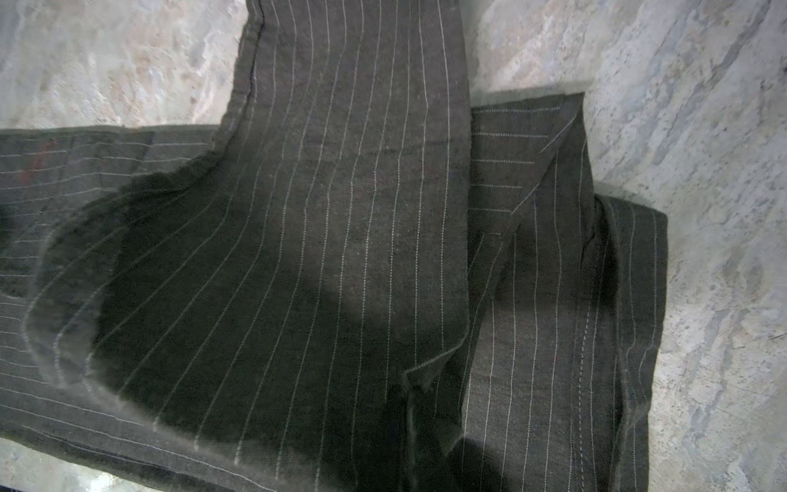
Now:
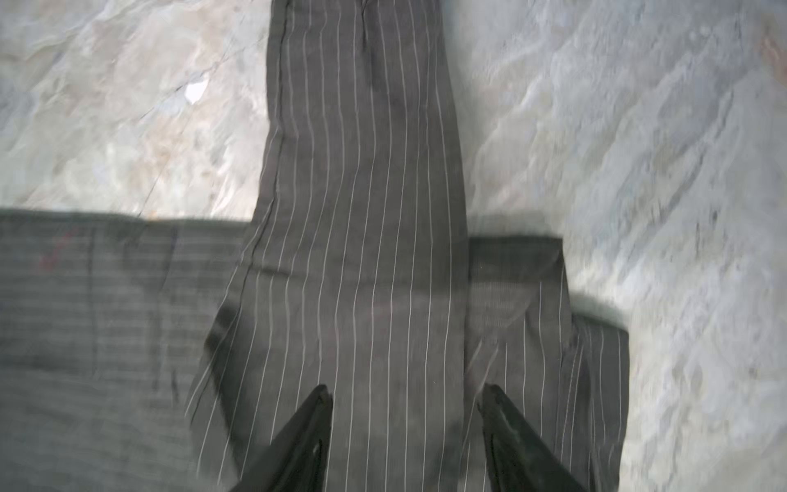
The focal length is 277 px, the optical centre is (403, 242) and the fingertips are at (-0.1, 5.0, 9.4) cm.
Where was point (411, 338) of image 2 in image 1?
[399, 210]
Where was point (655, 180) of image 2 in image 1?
[706, 31]
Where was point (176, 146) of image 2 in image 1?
[155, 49]
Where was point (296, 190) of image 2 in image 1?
[276, 80]
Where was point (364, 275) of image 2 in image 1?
[346, 151]
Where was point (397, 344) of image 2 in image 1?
[381, 219]
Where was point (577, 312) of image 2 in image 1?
[601, 195]
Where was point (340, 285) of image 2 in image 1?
[317, 166]
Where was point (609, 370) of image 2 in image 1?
[642, 257]
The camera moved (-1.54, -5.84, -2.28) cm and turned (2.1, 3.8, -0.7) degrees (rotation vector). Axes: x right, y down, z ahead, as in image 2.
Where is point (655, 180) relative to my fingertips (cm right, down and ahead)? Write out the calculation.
In image 1: (706, 31)
Lens distortion: small
Corrected for the turn = (706, 31) rotated by (-2.1, -3.8, 0.7) degrees = (664, 63)
Disparity in y = 63 - 180 = -117 px
Pixels from centre = 63 - 242 = -179 px
Depth = (focal length * move down - pixels from centre * move ahead) / disparity = (277 * (-5.84) - (-179) * (-2.28)) / (-117) = (-1617.68 - 408.12) / (-117) = -2025.8 / (-117) = 17.3 cm
Right of the camera ≈ 15.7 cm
Down from the camera ≈ -3.7 cm
From the fingertips = (right, down, depth) - fingertips = (15.7, -3.7, 17.3) - (-0.1, 5.0, 9.4) = (15.8, -8.7, 7.9) cm
Between the fingers? no
